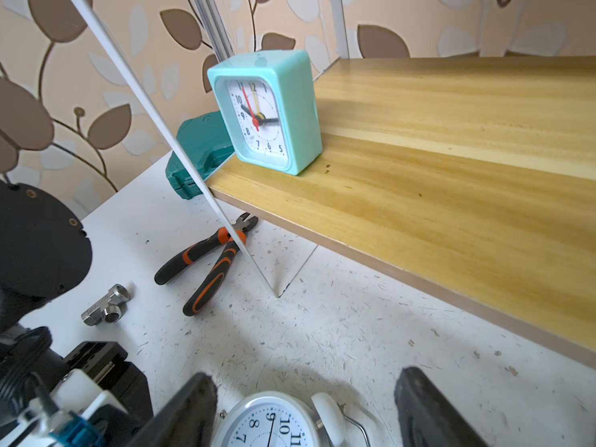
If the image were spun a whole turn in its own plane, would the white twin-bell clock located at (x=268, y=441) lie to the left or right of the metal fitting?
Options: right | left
right
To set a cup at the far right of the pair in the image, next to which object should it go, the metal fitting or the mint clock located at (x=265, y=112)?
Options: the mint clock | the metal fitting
the mint clock
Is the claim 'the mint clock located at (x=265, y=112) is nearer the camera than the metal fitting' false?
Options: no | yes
no
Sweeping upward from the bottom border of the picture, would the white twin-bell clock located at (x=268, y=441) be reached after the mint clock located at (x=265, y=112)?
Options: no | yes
no
